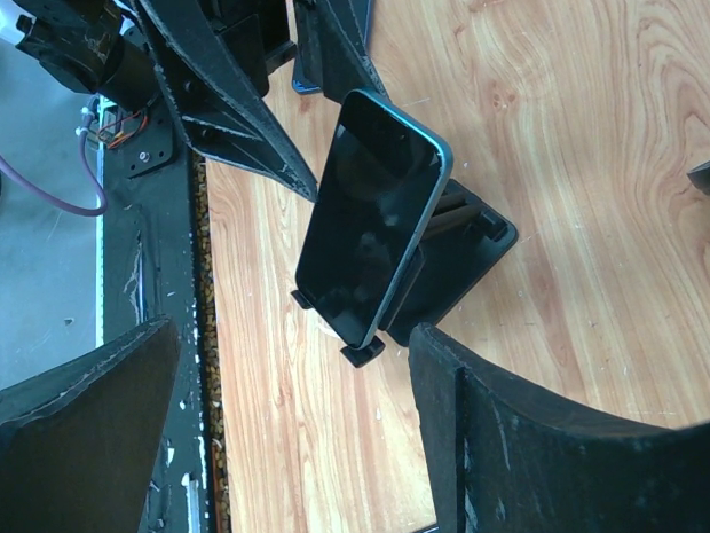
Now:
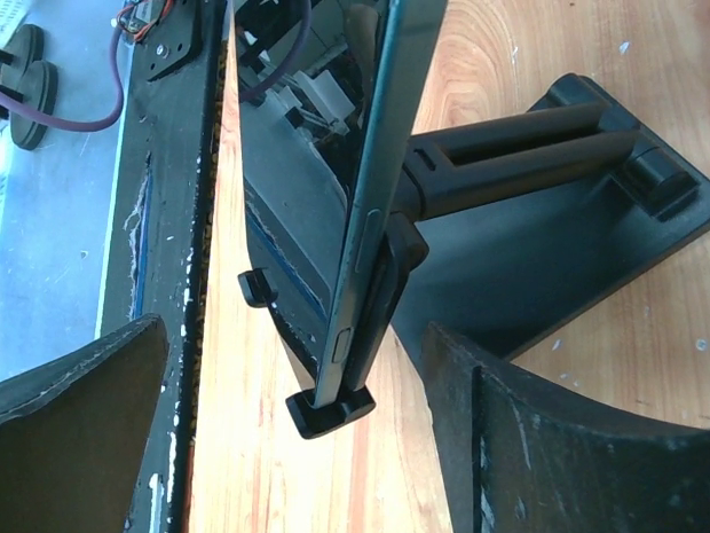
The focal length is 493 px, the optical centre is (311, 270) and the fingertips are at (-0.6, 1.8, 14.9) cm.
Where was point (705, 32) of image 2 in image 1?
[497, 159]
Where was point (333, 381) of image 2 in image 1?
[373, 328]
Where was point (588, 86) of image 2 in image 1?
[456, 184]
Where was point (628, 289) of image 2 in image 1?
[487, 275]
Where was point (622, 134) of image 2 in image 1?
[476, 205]
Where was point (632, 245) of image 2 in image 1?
[485, 254]
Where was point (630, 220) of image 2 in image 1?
[483, 243]
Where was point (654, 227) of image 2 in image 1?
[493, 244]
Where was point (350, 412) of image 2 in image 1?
[375, 350]
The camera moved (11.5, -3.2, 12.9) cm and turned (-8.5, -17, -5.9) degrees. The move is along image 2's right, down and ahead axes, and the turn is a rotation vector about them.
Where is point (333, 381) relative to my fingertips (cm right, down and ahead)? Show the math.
Same point in image 1: (373, 328)
Lens distortion: small
Without the rotation = (373, 328) rotated by (8.5, 17, 5.9) degrees = (528, 270)
Shift in x = 528 - 333 = 195 px
Pixels from centre = 528 - 311 = 217 px
Depth = (focal length * move right - pixels from centre * move ahead) / shift = (493 * 11.5 - 217 * 12.9) / 195 = (5669.5 - 2799.3) / 195 = 2870.2 / 195 = 14.7 cm
Right of the camera = (x - centre x) * depth / focal length = (333 - 311) * 14.7 / 493 = 0.7 cm
Down from the camera = (y - centre y) * depth / focal length = (381 - 270) * 14.7 / 493 = 3.3 cm
From the fingertips = (right, down, depth) - fingertips = (0.7, 3.3, 14.7) - (-0.6, 1.8, 14.9) = (1.3, 1.5, -0.2) cm
Between the fingers? yes
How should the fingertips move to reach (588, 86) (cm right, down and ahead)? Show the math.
Same point in image 1: (456, 184)
Lens distortion: small
Without the rotation = (456, 184) rotated by (8.5, 17, 5.9) degrees = (661, 113)
Shift in x = 661 - 588 = 73 px
Pixels from centre = 661 - 311 = 350 px
Depth = (focal length * move right - pixels from centre * move ahead) / shift = (493 * 11.5 - 350 * 12.9) / 73 = (5669.5 - 4515) / 73 = 1154.5 / 73 = 15.8 cm
Right of the camera = (x - centre x) * depth / focal length = (588 - 311) * 15.8 / 493 = 8.9 cm
Down from the camera = (y - centre y) * depth / focal length = (86 - 270) * 15.8 / 493 = -5.9 cm
From the fingertips = (right, down, depth) - fingertips = (8.9, -5.9, 15.8) - (-0.6, 1.8, 14.9) = (9.5, -7.7, 0.9) cm
Between the fingers? no
